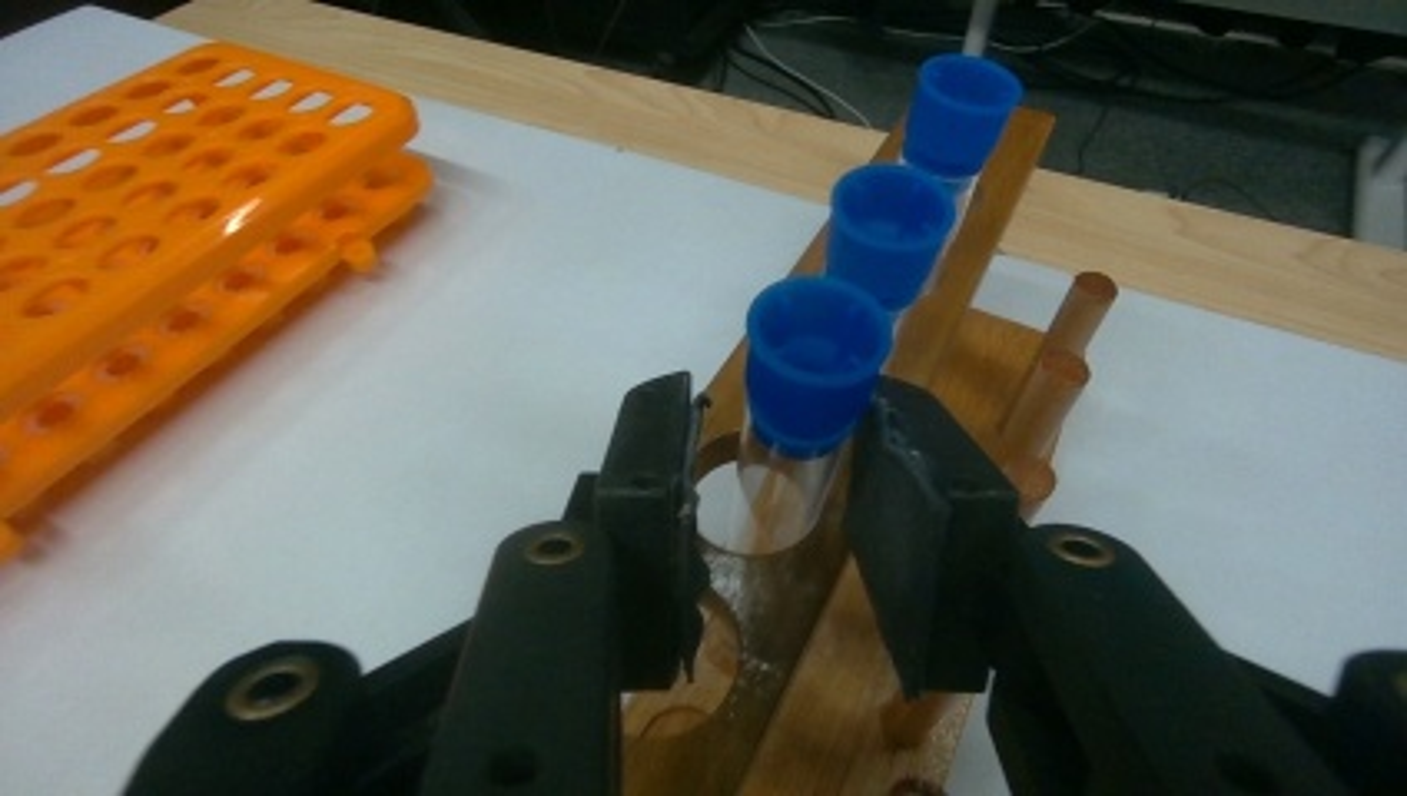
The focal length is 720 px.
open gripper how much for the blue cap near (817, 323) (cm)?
1.3 cm
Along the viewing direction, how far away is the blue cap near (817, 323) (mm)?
72 mm
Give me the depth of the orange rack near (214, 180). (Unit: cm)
24.1 cm
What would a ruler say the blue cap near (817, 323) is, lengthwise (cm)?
1.8 cm
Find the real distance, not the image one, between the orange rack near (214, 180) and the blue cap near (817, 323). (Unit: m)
0.252 m
